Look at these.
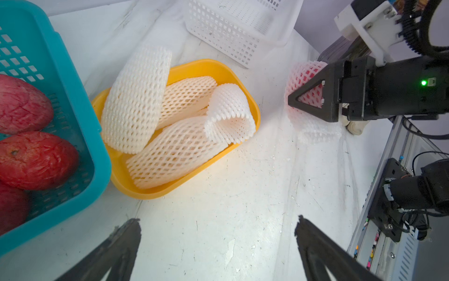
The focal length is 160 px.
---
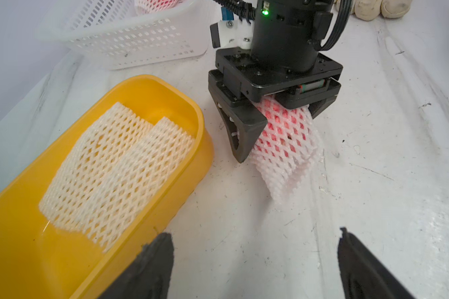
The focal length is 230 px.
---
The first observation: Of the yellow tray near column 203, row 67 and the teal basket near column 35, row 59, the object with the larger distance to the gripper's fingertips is the teal basket.
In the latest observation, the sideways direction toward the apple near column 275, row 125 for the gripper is right.
